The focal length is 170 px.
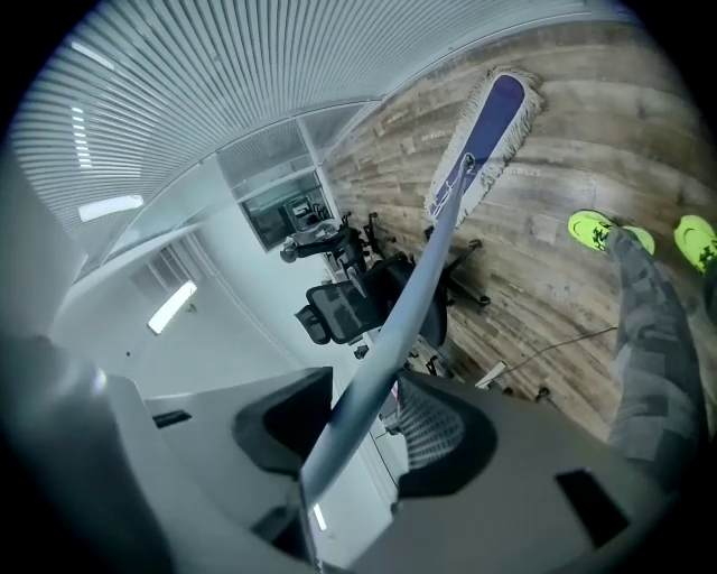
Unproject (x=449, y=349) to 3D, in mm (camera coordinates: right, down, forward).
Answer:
(1044, 714, 1852)

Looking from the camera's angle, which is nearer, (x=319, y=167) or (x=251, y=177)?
(x=251, y=177)

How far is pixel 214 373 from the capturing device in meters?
2.40

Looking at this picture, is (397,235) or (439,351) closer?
(397,235)

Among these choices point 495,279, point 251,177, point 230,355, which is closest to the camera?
point 495,279

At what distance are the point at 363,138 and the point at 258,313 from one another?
13.794 feet

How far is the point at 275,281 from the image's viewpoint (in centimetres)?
376.5

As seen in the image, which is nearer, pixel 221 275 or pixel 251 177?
pixel 251 177

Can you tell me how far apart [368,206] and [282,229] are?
2.50 m

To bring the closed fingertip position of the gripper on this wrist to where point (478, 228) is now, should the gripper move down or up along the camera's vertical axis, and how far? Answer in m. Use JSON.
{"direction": "up", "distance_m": 0.411}

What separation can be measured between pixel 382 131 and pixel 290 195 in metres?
3.07

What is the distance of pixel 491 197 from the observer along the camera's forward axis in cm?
67.3

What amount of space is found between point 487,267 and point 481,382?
0.86 metres

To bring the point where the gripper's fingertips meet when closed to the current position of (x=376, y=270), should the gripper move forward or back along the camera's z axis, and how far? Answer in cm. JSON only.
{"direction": "forward", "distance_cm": 83.7}

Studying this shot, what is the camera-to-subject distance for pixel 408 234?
5.248 feet

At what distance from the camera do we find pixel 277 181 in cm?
281.1

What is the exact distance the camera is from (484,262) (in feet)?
3.02

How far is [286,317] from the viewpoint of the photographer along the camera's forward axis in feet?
13.89

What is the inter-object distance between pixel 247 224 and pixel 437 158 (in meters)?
3.66

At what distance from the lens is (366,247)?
2.21 metres

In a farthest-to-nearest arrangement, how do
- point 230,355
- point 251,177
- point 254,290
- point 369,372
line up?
point 254,290 > point 230,355 > point 251,177 > point 369,372

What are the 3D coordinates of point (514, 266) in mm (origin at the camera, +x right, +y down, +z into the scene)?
(815, -127, 728)

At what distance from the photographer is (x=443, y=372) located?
2.33 m

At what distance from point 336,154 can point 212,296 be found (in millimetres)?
3856

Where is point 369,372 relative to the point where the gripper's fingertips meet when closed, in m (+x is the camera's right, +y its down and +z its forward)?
(0.011, -0.001, -0.006)

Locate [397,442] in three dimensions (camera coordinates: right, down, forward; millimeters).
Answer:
(887, 3946, 3477)

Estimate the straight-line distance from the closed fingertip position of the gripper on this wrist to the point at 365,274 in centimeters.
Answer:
83.3
